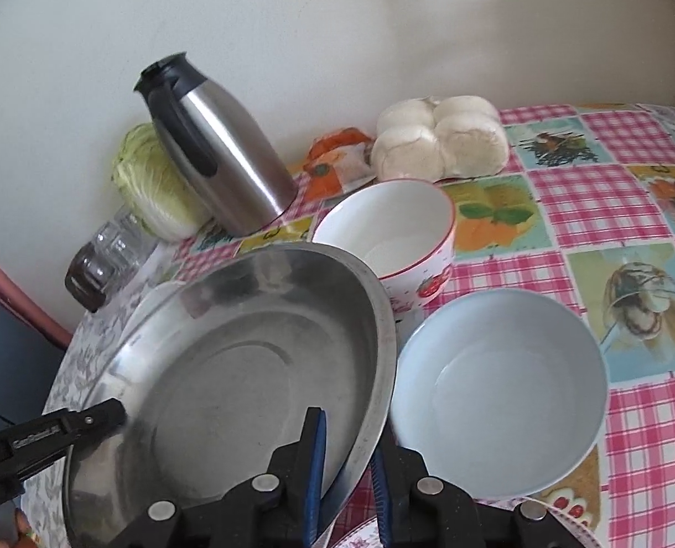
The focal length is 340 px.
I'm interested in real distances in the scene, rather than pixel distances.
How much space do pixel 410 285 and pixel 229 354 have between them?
12.7cm

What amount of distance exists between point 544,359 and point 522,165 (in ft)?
0.84

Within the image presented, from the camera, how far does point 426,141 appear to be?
31.7 centimetres

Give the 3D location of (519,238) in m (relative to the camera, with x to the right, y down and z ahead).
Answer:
(0.156, -0.036, 0.264)

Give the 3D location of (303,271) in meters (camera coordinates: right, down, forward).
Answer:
(-0.020, -0.002, 0.203)

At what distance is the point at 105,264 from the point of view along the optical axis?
599 millimetres

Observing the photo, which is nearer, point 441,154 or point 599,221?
point 599,221

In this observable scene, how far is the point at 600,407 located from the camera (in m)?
0.11

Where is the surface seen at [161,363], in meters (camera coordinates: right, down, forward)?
(-0.135, 0.063, 0.229)

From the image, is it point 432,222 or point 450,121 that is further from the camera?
point 450,121

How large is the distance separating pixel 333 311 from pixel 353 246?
0.425 ft

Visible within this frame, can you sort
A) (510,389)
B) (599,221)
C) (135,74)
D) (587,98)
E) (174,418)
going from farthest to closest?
1. (135,74)
2. (587,98)
3. (599,221)
4. (174,418)
5. (510,389)

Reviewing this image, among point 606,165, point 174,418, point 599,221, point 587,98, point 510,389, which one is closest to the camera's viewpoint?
point 510,389

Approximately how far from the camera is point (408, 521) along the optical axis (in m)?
0.06

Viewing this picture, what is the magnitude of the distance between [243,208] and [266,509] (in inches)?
16.59

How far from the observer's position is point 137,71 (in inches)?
18.14

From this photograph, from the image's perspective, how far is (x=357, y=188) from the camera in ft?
1.37

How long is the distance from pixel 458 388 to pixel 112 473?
0.23 m

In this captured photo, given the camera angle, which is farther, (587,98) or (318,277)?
(587,98)

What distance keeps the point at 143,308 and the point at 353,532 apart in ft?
1.09

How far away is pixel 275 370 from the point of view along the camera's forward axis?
0.18m

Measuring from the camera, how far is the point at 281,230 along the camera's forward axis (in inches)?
16.91

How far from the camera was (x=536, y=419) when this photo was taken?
14.8cm
